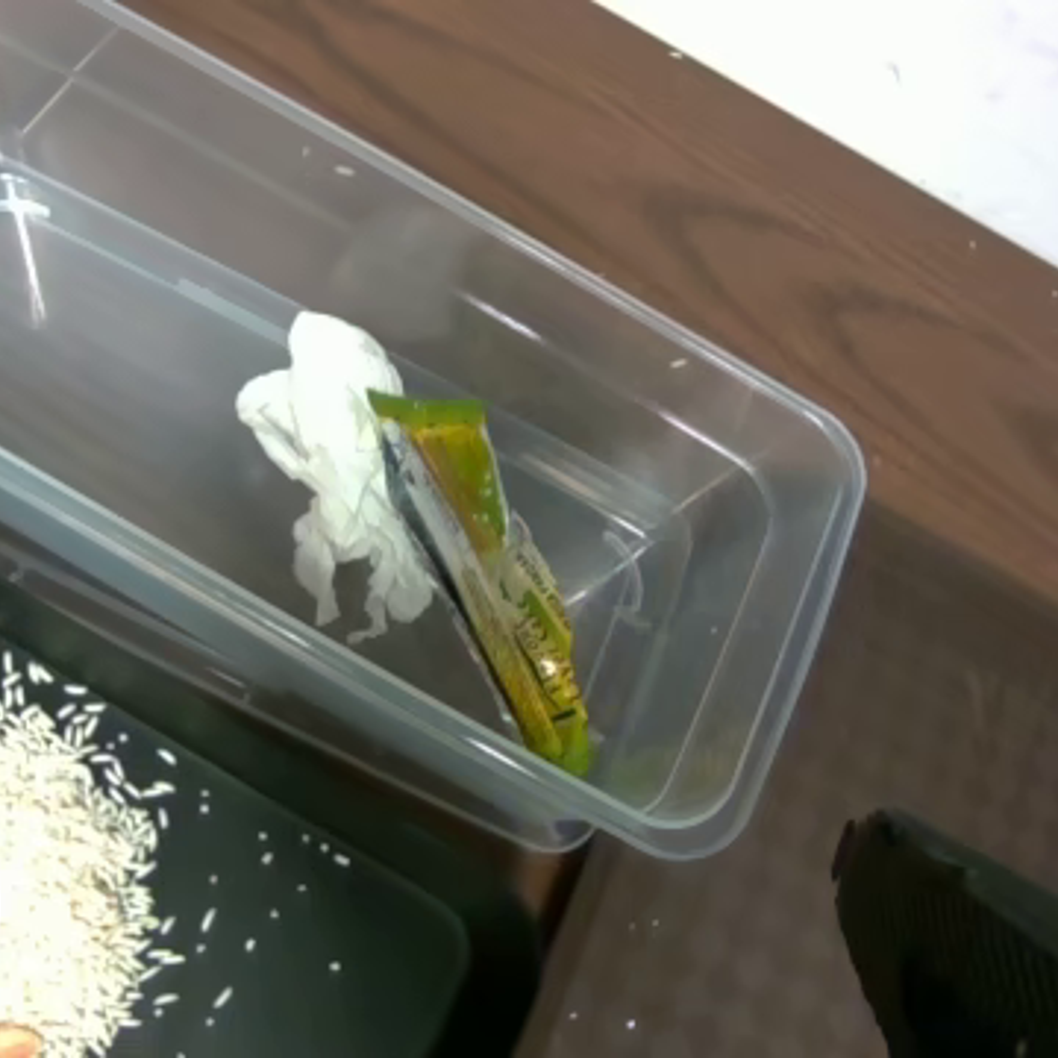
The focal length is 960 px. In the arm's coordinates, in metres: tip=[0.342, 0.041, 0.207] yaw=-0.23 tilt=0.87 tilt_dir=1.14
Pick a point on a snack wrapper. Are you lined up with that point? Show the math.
Snack wrapper: at (486, 574)
Spot straight below the gripper: (237, 903)
Offset right in the picture ≈ 0.066 m
Offset up in the picture ≈ 0.096 m
Picture right, in the arm's axes = (cos(yaw), sin(yaw)) = (cos(-0.23), sin(-0.23)) = (0.974, -0.228)
Picture up, in the arm's axes = (-sin(yaw), cos(yaw)) = (0.228, 0.974)
Move = offset right * picture right + offset up * picture up = 0.066 * (0.974, -0.228) + 0.096 * (0.228, 0.974) = (0.086, 0.078) m
New position = tip + move = (0.342, 0.041) + (0.086, 0.078) = (0.428, 0.119) m
Length of the move = sqrt(0.086^2 + 0.078^2) = 0.116 m
Lined up (within 0.02 m)? 0.116 >= 0.02, so no
